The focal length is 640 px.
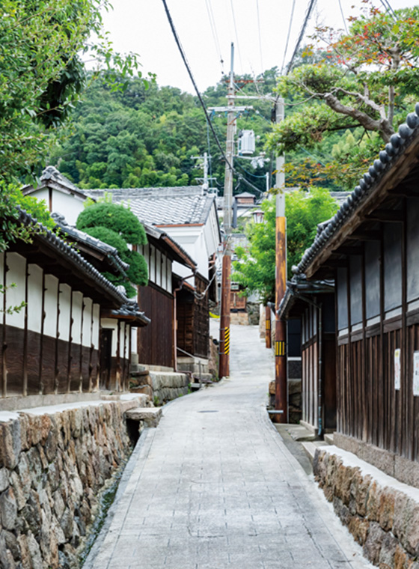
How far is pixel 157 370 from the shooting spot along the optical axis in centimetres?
2852

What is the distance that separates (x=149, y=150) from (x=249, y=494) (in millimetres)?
51854

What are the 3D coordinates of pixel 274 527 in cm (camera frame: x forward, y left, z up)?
(970, -99, -365)

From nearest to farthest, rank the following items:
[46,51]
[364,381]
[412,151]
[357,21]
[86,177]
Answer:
[412,151] < [46,51] < [364,381] < [357,21] < [86,177]

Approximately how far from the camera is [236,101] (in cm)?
4434

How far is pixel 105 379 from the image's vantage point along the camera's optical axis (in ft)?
67.5

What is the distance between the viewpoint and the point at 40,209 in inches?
359

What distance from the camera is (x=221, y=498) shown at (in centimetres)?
1130

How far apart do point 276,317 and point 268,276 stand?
793 cm

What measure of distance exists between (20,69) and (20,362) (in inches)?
230

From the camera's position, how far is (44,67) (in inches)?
270

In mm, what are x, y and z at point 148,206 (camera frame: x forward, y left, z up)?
(39312, 3719, 4768)

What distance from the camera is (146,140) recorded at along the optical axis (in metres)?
59.3

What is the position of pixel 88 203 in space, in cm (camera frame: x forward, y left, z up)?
(2378, 446, 299)

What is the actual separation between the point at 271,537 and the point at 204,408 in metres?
14.3

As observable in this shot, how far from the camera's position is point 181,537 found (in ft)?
30.5

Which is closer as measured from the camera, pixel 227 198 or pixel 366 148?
pixel 366 148

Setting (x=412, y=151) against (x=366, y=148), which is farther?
(x=366, y=148)

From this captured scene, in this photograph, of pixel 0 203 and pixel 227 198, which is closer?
pixel 0 203

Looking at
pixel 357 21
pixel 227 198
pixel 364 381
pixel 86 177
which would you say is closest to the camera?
pixel 364 381

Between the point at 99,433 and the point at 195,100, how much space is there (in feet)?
215

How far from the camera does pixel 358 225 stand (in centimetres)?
820

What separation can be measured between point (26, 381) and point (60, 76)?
18.5 feet
